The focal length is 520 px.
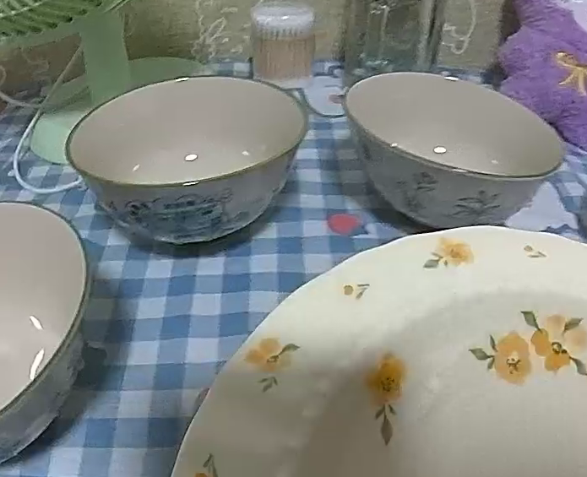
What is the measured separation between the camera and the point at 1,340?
21.0 centimetres

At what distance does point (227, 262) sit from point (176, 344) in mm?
61

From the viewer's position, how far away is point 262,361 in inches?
4.76

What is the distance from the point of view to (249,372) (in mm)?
118

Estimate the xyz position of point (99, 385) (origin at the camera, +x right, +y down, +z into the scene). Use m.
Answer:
(-0.091, 0.065, 0.223)

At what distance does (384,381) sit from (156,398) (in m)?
0.127

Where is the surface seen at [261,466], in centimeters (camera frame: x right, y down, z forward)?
(-0.7, 4.8, 10.3)

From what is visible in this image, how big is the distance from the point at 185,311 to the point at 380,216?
135 millimetres

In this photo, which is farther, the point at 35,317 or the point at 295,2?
the point at 295,2

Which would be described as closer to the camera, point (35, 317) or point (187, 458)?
point (187, 458)

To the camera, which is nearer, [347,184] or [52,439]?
[52,439]

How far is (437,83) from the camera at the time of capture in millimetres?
331

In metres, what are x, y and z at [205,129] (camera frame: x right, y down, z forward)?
(-0.053, -0.069, 0.316)

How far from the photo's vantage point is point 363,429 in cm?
12.2

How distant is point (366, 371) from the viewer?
5.00 inches

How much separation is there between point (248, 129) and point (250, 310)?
0.114 metres

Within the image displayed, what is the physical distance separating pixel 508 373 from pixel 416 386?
0.104 ft

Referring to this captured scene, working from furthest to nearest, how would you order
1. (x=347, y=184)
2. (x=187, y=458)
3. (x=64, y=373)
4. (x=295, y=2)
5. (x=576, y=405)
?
(x=295, y=2)
(x=347, y=184)
(x=64, y=373)
(x=576, y=405)
(x=187, y=458)

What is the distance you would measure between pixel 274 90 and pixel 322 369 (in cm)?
21.6

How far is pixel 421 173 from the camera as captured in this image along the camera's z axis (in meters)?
0.251

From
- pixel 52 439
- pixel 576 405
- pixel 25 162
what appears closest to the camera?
pixel 576 405

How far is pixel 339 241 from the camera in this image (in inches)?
11.84

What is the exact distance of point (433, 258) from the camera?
0.482 feet
